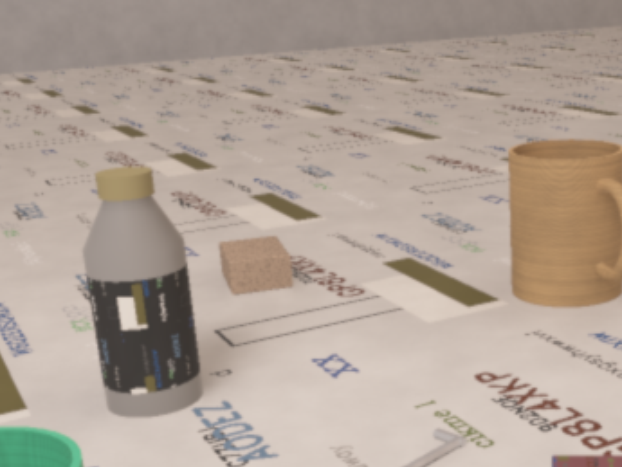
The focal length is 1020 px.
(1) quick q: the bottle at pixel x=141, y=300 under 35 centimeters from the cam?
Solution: No.
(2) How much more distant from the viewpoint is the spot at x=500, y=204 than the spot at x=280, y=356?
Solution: From the viewpoint, the spot at x=500, y=204 is farther than the spot at x=280, y=356 by approximately 36.5 centimeters.
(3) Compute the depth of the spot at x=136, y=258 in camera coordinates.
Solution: The depth at the spot at x=136, y=258 is 57.9 centimeters.
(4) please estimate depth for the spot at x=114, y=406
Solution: The picture puts the spot at x=114, y=406 at a depth of 60.8 centimeters.
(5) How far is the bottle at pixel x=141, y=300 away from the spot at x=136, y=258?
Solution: The bottle at pixel x=141, y=300 and the spot at x=136, y=258 sit about 2.4 centimeters from each other.
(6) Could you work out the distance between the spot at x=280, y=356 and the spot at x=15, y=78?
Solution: Measured in 3D, the distance from the spot at x=280, y=356 to the spot at x=15, y=78 is 215.3 centimeters.
